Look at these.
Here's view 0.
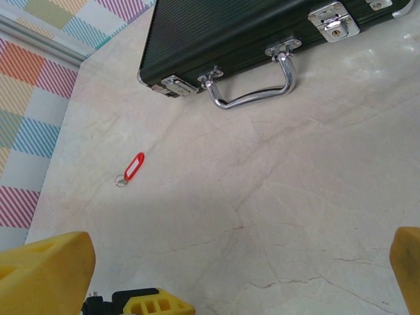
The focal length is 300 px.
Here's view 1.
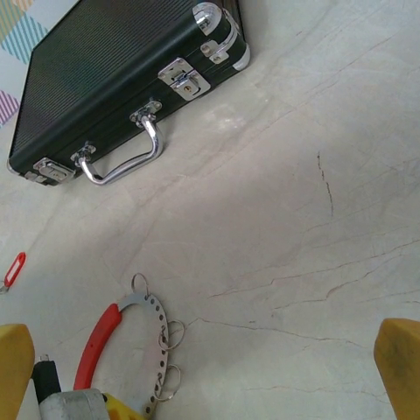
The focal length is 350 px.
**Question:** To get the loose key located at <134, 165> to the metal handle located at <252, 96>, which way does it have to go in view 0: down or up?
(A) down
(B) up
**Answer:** (B)

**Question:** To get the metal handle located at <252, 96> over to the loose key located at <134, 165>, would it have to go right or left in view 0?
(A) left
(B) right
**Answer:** (A)

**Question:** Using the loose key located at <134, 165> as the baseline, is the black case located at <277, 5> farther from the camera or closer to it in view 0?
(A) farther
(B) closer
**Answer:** (B)

